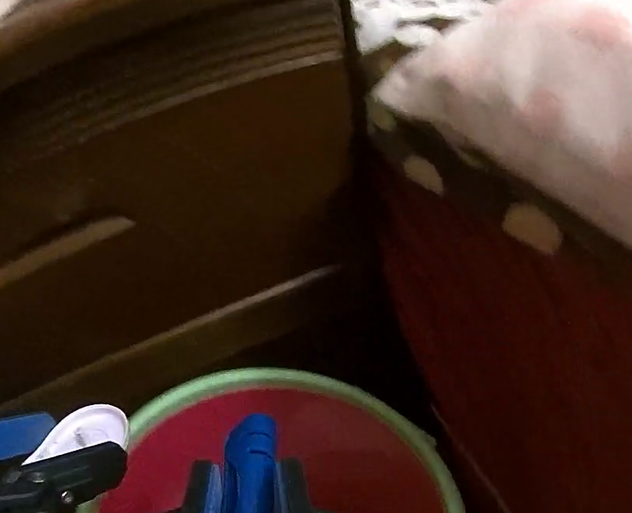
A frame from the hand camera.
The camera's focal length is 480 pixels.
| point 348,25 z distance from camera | 9.8 in |
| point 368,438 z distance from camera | 12.3 in |
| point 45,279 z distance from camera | 9.7 in |
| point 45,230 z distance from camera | 9.1 in |
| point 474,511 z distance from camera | 12.7 in |
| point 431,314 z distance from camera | 12.1 in |
